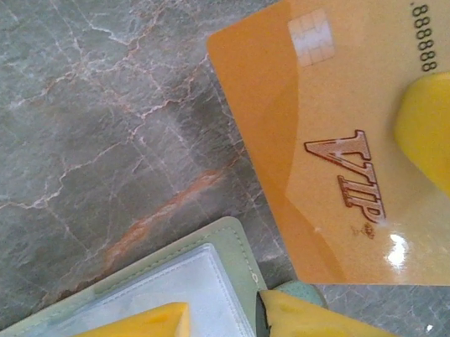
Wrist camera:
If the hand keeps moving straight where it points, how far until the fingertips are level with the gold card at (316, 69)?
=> 0.014 m.
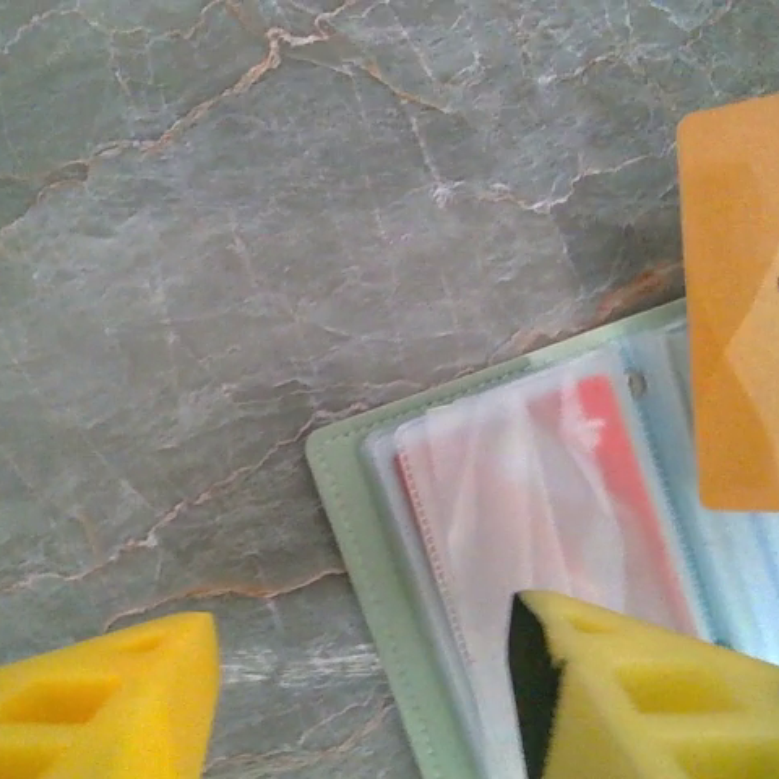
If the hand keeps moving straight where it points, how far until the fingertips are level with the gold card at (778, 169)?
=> 0.062 m.
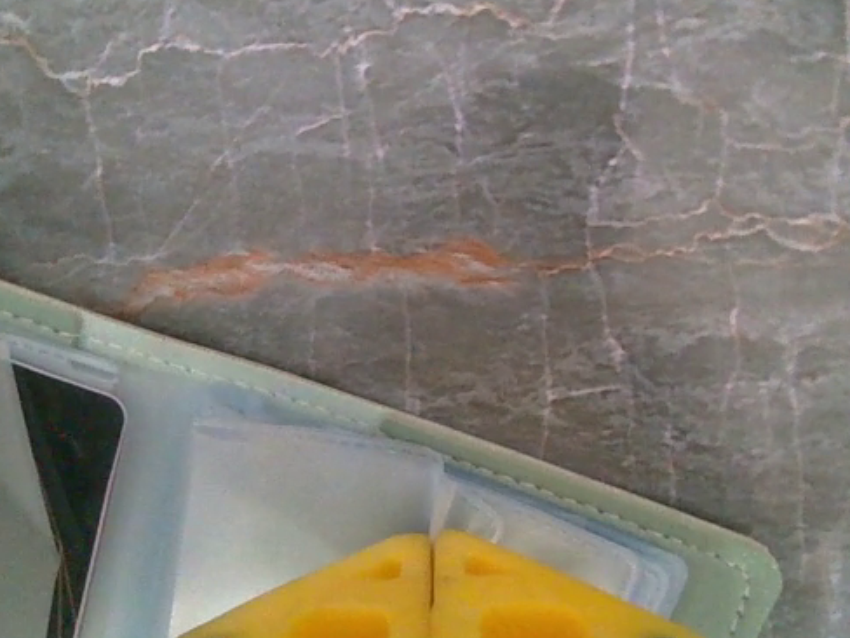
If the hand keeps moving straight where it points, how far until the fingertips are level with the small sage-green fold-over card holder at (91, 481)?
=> 0.009 m.
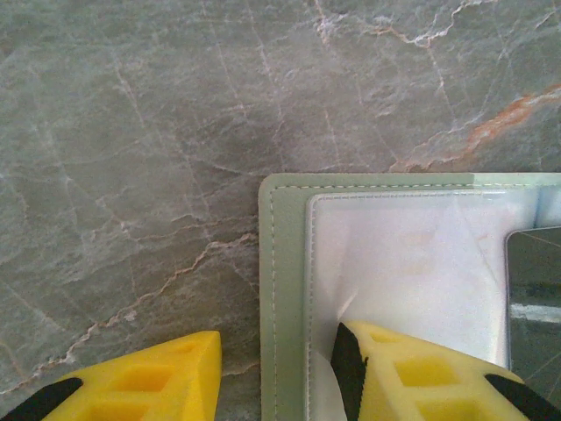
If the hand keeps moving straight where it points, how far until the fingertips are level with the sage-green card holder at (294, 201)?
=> 0.014 m.
